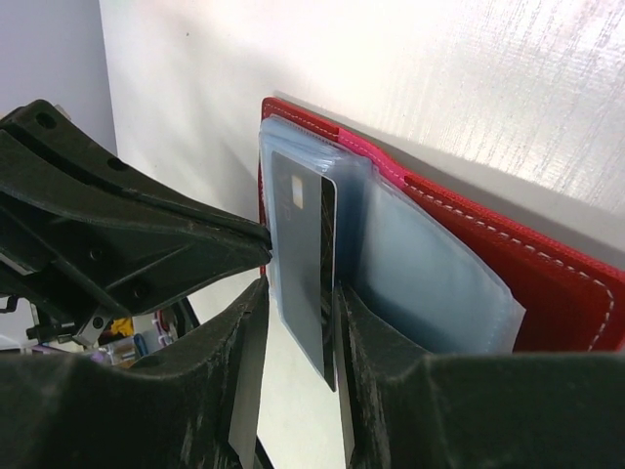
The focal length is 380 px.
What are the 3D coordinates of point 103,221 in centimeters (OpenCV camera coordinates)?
(-8.8, -0.6, 15.7)

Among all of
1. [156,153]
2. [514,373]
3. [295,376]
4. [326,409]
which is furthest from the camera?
[156,153]

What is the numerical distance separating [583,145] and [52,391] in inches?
3.88

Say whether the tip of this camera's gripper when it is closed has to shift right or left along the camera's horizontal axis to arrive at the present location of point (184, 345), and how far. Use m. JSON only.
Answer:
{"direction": "left", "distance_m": 0.023}

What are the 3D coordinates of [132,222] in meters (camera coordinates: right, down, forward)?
(-0.078, -0.006, 0.162)

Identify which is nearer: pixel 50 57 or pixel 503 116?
pixel 503 116

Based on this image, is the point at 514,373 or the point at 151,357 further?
the point at 151,357

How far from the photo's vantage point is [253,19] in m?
0.183

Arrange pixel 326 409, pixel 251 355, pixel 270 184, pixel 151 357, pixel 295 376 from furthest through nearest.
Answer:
pixel 295 376 > pixel 326 409 > pixel 270 184 > pixel 251 355 > pixel 151 357

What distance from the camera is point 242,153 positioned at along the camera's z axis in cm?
22.3

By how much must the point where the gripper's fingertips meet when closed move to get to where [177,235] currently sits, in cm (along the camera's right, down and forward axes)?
(-5.6, -2.0, 2.2)

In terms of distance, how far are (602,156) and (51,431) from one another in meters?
0.099

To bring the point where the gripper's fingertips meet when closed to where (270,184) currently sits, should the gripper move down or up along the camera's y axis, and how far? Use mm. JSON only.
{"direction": "up", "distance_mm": 42}

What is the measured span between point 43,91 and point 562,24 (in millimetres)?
688

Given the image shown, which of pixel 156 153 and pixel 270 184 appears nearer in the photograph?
pixel 270 184

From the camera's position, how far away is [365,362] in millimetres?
72

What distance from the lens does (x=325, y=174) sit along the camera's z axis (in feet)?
0.398

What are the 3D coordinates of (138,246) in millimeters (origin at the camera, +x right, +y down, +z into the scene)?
(-82, 5, 177)

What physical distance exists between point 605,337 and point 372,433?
54mm

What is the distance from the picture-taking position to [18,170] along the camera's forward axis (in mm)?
149

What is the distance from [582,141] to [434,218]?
37 millimetres

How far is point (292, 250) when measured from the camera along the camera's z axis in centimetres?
15.7

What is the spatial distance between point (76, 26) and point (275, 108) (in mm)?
545

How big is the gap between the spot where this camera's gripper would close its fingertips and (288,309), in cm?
3.2

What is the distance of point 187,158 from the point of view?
1.021 feet

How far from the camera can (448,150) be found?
10.8 centimetres

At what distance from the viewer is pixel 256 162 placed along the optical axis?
0.691 feet
